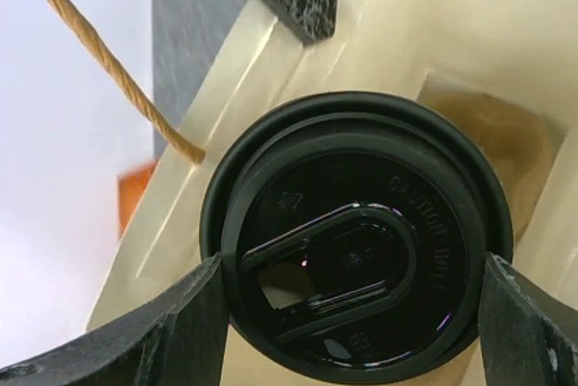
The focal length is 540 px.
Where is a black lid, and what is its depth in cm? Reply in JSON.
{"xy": [353, 203], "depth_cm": 13.9}
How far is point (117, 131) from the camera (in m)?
0.79
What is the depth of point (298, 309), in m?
0.15
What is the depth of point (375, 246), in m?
0.14
